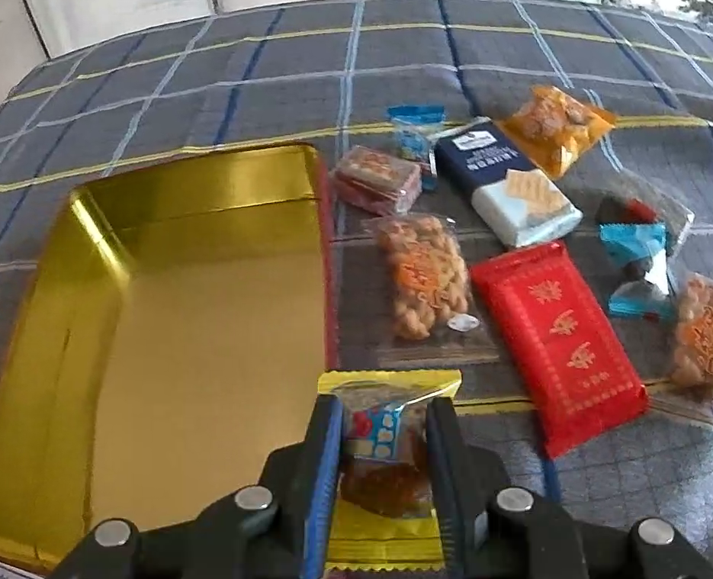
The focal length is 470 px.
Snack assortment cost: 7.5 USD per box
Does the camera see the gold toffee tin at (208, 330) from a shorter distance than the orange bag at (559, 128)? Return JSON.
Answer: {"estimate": true}
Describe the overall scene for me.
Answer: A surface covered with a dark checked cloth has an open, empty gold-lined box on the left and assorted wrapped snacks on the right. A black two-fingered gripper at the bottom is holding a yellow-edged packet with a brown item inside.
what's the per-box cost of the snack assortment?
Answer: 7.5 USD
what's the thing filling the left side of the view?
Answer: an open, empty gold-lined box
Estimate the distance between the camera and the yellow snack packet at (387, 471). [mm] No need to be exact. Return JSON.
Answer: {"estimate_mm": 102}
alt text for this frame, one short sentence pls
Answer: A gripper holds a wrapped snack beside an empty gold-lined box, with more packaged snacks spread on a checked cloth.
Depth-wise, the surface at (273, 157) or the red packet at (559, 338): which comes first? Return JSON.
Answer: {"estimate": "red packet at (559, 338)"}
